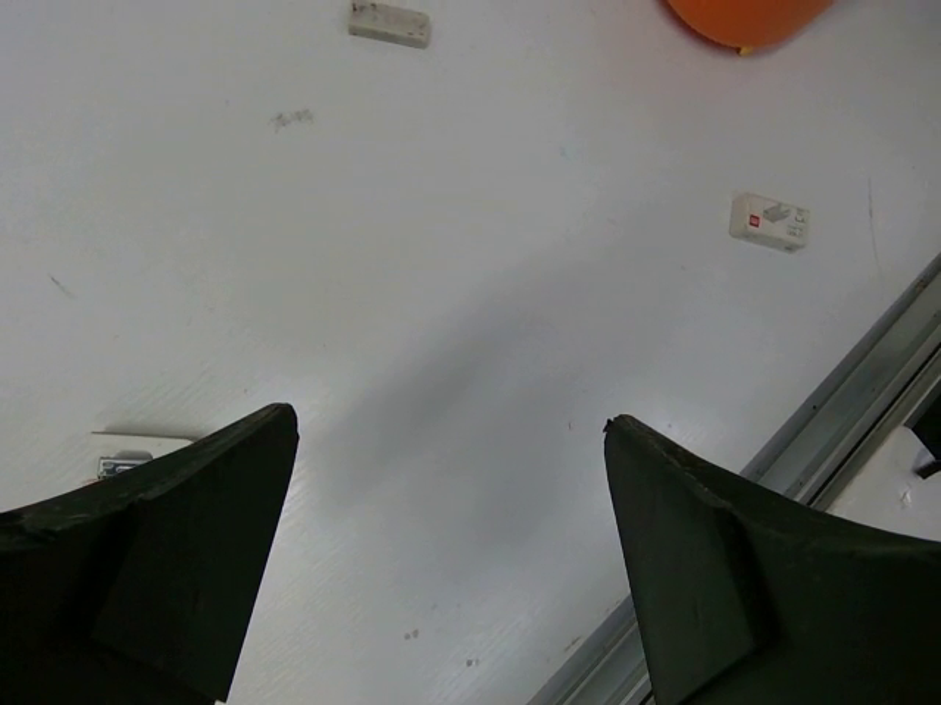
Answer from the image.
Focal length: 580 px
What gripper opening do I need for the small white block @ (762,221)? In cm, please.
3.4 centimeters
I want to know how far the orange tub is from the camera. In cm, please.
41.4 centimeters
Find the distance between the orange tub @ (746,25) and the small white block @ (762,221). In cm, please.
14.1 centimeters
The small white block @ (762,221) — how long is it? In cm, please.
5.8 centimeters
